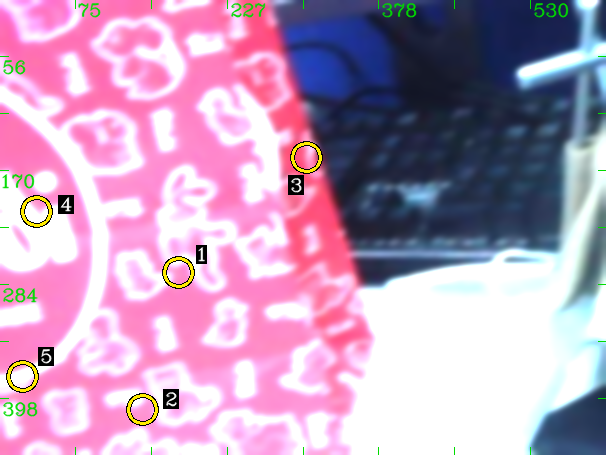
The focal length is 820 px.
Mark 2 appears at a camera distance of 31.4 centimetres.
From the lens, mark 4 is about 29.5 centimetres away.
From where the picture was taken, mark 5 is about 31.6 centimetres away.
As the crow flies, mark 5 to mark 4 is 6.7 centimetres.
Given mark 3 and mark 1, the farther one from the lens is mark 3.
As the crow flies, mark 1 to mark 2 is 5.9 centimetres.
